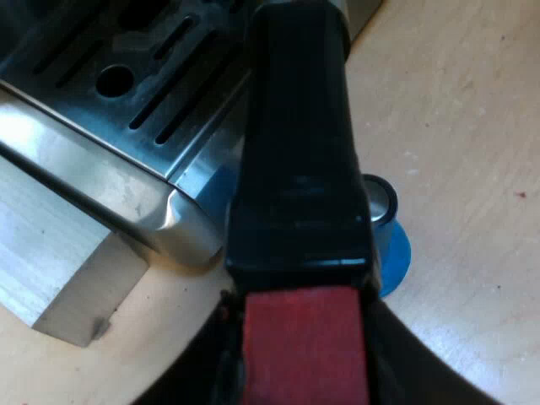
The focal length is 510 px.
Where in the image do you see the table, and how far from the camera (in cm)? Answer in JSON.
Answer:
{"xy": [456, 110], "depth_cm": 28.9}

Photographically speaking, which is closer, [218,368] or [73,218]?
[218,368]

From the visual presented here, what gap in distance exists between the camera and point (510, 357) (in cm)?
23.2

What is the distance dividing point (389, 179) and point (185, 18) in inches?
5.32

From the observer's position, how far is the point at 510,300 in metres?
0.24

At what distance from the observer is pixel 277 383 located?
8.0 cm

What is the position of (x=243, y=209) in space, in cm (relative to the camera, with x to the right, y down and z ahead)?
(-0.6, -0.1, 9.3)

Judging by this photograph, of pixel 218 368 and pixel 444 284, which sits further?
pixel 444 284

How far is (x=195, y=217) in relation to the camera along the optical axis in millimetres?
228

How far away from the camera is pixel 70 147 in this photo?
239 mm

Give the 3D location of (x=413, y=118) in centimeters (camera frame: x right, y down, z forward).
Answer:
(7.7, -5.5, 29.0)

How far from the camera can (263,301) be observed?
0.283ft

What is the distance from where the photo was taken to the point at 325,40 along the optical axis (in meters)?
0.12

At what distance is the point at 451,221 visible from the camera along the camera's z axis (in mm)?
262

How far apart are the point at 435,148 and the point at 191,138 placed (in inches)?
5.31

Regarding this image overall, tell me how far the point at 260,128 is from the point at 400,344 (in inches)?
1.96

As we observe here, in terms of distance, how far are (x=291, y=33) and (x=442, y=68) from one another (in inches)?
8.23

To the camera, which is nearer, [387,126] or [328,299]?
[328,299]
